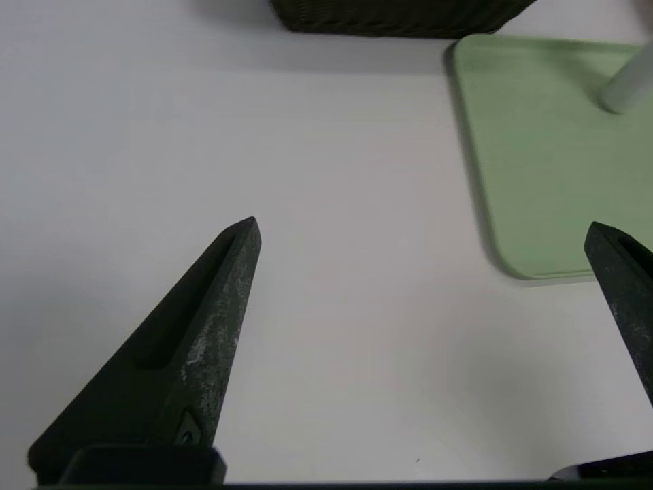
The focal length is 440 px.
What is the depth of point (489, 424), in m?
0.325
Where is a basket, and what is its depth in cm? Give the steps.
Position in the image: (405, 22)
Edge pixels: (280, 19), (510, 19)
Span in the image = 510 - 280 = 230 px
Actual span ~ 22.5 cm
Distance = focal length * actual span / span in the image = 440 * 22.5 / 230 = 43.0 cm
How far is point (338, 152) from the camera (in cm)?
38.6
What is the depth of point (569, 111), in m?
0.453
